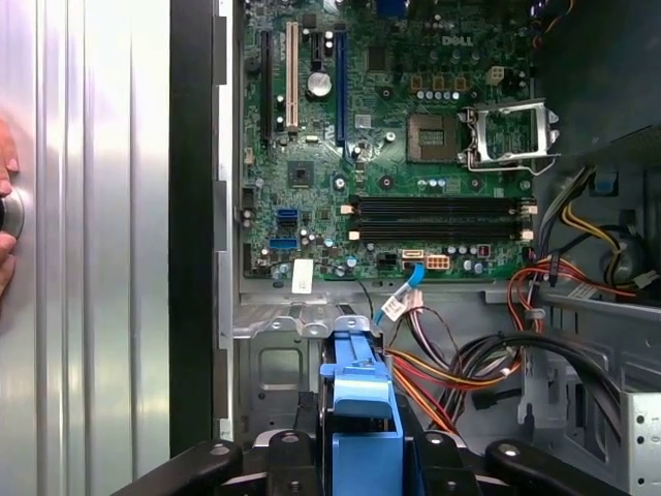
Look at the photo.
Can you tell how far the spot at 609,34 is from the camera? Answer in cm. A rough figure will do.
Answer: Close to 26 centimetres.
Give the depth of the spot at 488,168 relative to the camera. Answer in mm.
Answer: Approximately 334 millimetres.
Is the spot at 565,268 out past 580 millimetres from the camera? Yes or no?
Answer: No.
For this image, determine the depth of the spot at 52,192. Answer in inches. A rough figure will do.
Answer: Around 14 inches.
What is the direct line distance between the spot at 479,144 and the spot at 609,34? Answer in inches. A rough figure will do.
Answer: I get 4 inches.
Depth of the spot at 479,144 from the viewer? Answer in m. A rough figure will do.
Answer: The camera is 0.33 metres from the spot at 479,144.
